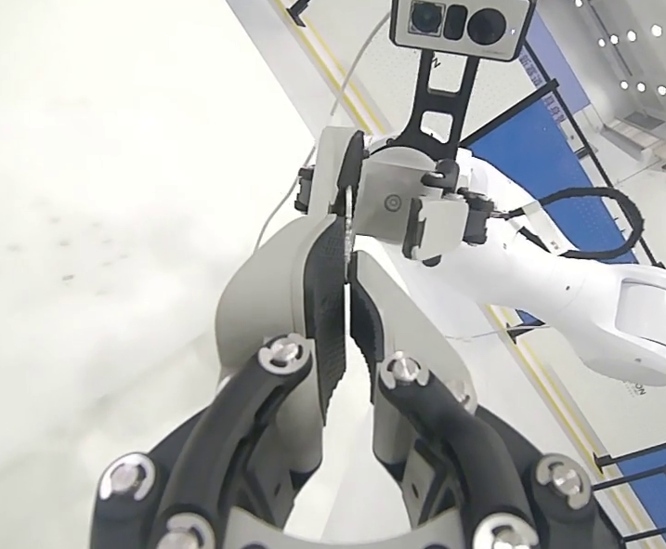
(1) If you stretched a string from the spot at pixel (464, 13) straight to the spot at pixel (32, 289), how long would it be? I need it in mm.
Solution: 290 millimetres
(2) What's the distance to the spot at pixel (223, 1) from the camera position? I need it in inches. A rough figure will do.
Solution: 25 inches
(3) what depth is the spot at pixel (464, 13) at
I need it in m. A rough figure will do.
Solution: 0.21 metres
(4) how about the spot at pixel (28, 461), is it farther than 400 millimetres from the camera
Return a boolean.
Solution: false
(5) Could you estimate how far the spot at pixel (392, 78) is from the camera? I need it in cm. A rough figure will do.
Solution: 305 centimetres
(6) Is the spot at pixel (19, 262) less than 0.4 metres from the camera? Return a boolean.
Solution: true
